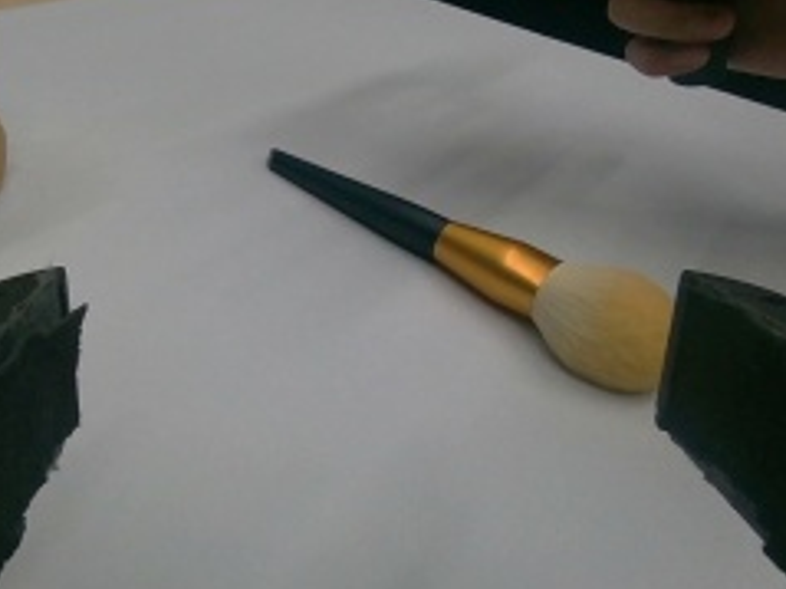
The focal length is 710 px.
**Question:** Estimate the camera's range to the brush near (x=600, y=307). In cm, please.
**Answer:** approximately 23.5 centimetres

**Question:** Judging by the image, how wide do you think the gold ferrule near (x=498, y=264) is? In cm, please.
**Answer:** approximately 2.2 centimetres

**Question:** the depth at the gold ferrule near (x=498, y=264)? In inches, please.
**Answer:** approximately 10.3 inches

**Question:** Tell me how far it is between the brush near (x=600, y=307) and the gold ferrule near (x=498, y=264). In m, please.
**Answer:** approximately 0.041 metres

